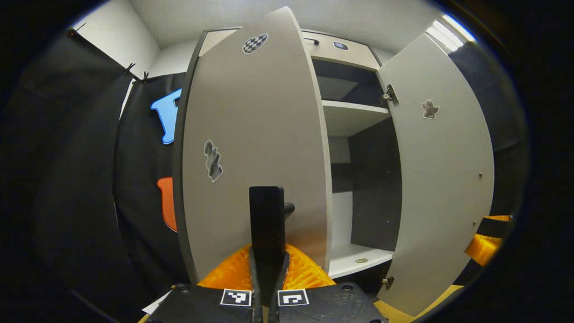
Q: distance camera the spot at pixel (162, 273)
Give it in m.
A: 0.501 m.
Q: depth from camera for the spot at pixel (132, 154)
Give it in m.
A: 0.602 m.
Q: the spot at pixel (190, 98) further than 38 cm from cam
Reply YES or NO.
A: NO.
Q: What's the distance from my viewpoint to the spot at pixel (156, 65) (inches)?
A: 33.0 in.
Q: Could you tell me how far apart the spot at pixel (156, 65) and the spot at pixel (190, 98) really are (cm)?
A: 121.6 cm.
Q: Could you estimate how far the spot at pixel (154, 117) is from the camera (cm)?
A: 68.4 cm.
